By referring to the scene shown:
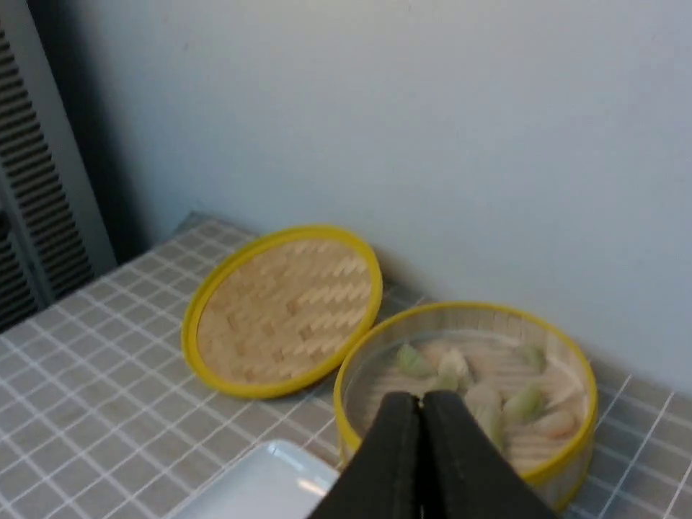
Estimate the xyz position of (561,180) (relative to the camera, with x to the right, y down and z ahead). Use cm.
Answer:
(22.7, -8.4, 67.8)

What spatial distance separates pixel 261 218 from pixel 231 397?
378 millimetres

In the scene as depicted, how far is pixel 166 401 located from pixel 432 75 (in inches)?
19.49

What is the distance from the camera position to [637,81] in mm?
575

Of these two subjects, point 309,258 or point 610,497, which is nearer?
point 610,497

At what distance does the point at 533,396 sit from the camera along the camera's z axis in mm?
646

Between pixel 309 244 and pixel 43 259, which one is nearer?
pixel 309 244

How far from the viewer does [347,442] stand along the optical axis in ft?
2.042

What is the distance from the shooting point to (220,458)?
2.350 ft

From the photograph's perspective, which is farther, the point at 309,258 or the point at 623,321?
the point at 309,258

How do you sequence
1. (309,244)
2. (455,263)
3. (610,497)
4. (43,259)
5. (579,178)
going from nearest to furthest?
(610,497) < (579,178) < (455,263) < (309,244) < (43,259)

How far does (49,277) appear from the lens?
121.4 centimetres

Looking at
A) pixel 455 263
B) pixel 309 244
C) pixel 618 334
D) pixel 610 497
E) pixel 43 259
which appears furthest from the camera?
pixel 43 259

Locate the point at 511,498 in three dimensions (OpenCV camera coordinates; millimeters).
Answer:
(20, 29, 78)

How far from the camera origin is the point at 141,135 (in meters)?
1.221

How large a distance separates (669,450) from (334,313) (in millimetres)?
416

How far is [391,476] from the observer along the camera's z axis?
0.085 metres

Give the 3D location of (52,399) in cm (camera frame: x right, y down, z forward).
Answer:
(-35.7, 17.2, 83.2)

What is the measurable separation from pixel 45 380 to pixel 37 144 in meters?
0.489

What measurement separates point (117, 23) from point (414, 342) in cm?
72.8

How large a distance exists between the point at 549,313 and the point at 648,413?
160 mm

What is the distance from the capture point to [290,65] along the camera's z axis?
0.871 meters

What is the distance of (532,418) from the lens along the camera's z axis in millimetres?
637
